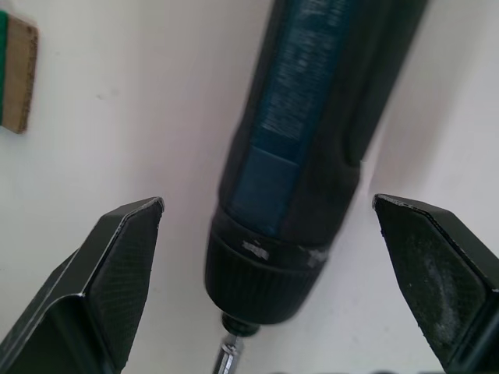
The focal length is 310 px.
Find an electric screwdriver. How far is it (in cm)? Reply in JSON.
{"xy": [333, 54], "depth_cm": 7.3}
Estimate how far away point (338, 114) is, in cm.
7.8
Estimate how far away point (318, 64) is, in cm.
7.4
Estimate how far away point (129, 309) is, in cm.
7.4
